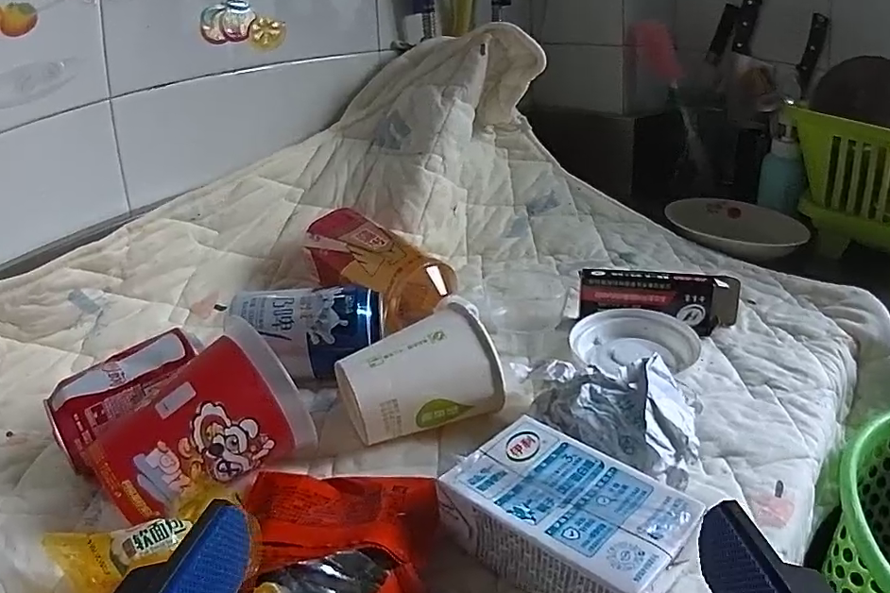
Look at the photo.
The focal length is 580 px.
If the white paper cup located at <430, 376> drifted to the right in the image and the red snack cup located at <231, 414> didn't move, would the two get closer horizontally? no
Camera's view: is rightward or leftward the way to push the red snack cup located at <231, 414> so it ends up touching the white paper cup located at <430, 376>? rightward
